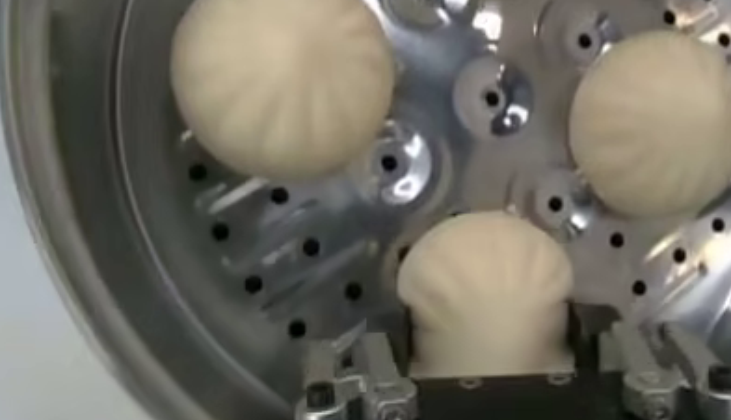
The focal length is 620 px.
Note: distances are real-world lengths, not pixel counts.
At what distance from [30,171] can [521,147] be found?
161 mm

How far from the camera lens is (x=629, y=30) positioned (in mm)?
243

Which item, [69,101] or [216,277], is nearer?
[69,101]

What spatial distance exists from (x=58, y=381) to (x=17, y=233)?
0.279 feet

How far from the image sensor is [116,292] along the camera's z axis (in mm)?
199

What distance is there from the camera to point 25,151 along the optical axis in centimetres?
16.3

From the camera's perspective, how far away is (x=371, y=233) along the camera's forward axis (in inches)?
9.25

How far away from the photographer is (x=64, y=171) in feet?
0.555

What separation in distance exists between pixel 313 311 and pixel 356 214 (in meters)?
0.042

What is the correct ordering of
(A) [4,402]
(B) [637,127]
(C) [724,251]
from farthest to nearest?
(A) [4,402] → (C) [724,251] → (B) [637,127]

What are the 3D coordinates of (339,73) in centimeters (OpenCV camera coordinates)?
(-0.7, -4.1, 18.8)

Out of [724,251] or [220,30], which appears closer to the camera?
[220,30]

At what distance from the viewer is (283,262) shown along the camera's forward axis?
22.8 cm

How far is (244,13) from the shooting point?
0.183 meters

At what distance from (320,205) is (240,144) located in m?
0.046

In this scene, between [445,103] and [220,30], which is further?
[445,103]

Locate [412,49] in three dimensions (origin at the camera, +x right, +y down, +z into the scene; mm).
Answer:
(18, -62, 234)

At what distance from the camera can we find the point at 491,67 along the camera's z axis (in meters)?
0.237

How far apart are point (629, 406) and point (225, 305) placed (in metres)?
0.136

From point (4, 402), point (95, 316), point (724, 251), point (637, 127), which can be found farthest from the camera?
point (4, 402)

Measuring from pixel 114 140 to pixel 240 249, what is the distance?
0.054 metres

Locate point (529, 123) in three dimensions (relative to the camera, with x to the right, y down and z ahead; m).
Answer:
(0.065, -0.034, 0.237)

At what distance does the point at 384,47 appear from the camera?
0.655ft
